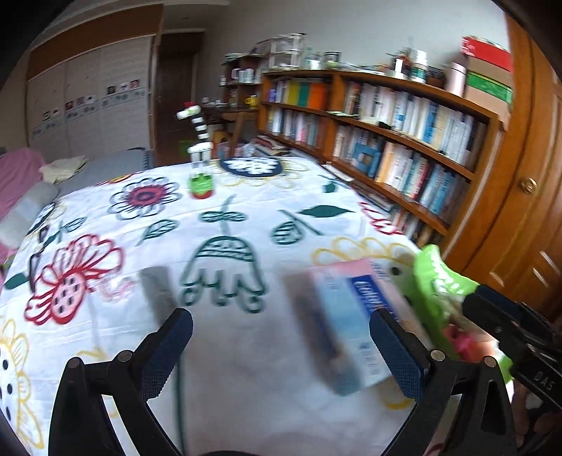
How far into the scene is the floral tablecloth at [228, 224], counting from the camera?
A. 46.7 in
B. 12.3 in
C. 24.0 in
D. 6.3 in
B. 12.3 in

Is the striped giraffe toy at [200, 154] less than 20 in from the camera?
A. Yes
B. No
A. Yes

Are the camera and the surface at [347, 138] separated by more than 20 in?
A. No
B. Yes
B. Yes

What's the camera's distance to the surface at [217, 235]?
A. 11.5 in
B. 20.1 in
A. 11.5 in

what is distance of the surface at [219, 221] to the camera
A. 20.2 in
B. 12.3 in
B. 12.3 in

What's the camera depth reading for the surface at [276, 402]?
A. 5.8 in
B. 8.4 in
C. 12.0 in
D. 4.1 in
A. 5.8 in

